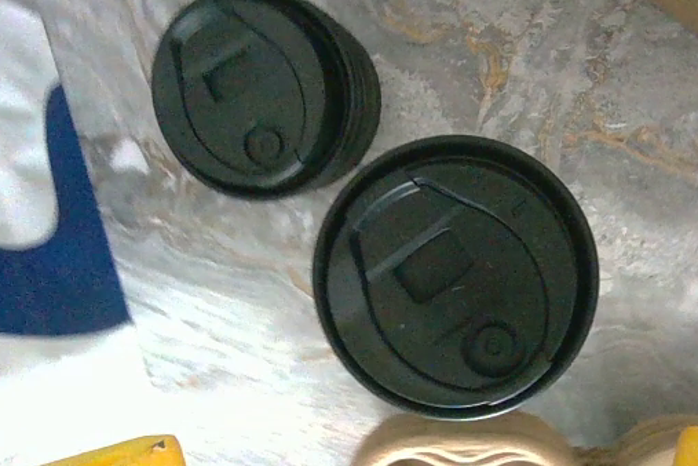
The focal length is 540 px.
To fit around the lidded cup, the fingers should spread 3 inches.
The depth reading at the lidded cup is 6 inches.
